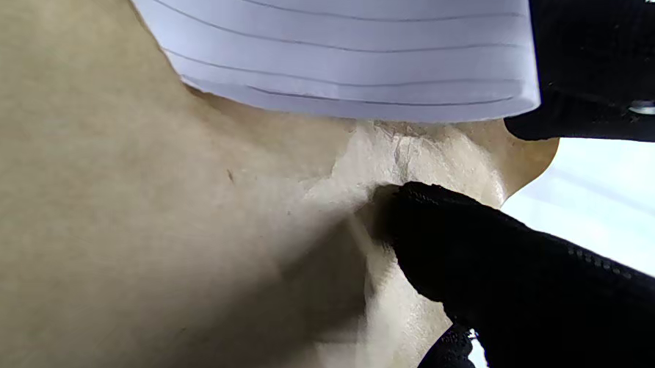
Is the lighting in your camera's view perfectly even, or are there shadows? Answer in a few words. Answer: Uneven, with a dark shadow.
Point <352, 223> closer than point <127, 233>? Reply YES or NO. Answer: NO.
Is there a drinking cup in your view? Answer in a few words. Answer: No, there's no cup.
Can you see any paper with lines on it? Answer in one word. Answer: Yes
